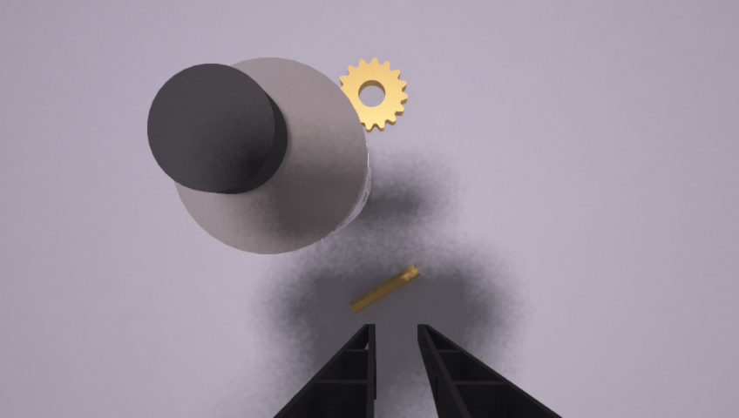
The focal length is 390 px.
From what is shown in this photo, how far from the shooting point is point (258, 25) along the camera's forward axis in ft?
0.817

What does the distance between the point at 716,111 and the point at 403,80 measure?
0.640 ft

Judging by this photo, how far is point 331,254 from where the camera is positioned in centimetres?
24.8

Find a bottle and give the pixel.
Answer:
(247, 145)

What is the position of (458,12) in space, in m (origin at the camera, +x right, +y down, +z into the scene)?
(0.056, -0.123, 0.246)

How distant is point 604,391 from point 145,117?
337 mm

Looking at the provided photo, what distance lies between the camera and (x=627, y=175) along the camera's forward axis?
0.244m

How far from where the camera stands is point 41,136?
252 mm

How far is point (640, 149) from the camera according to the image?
24.4 cm

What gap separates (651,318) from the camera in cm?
24.4

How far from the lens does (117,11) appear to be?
0.251 m

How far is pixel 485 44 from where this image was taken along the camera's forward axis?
246 millimetres

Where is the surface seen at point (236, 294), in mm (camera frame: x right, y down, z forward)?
(-84, 55, 249)

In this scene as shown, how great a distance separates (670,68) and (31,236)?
41.8cm

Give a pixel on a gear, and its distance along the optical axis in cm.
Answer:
(382, 81), 23.6 cm
